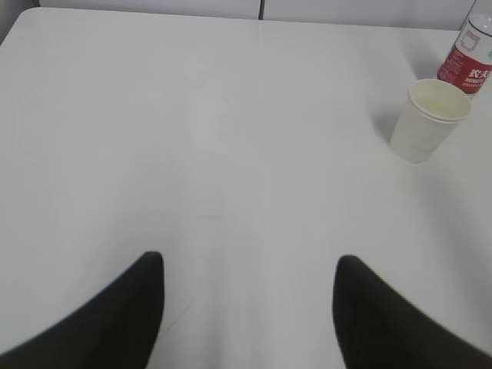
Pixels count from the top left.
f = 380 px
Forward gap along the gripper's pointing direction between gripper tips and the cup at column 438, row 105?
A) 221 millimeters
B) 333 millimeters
B
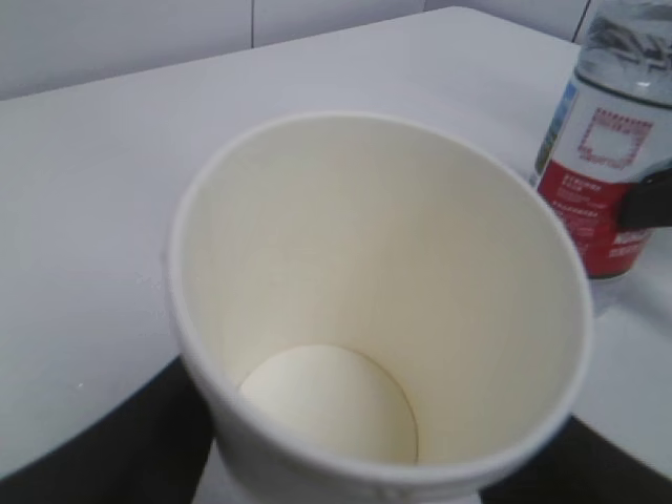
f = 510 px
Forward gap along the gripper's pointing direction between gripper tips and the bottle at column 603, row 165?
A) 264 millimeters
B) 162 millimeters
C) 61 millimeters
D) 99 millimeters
D
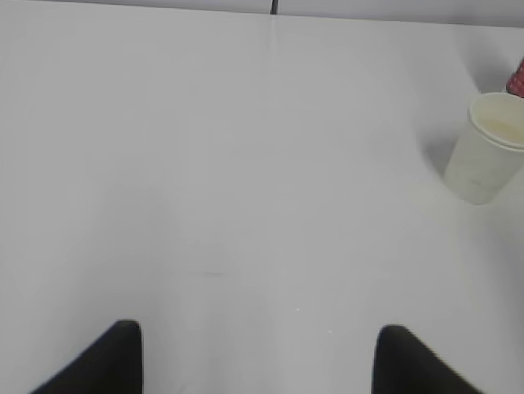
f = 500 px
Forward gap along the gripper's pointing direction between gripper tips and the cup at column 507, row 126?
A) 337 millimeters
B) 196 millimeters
A
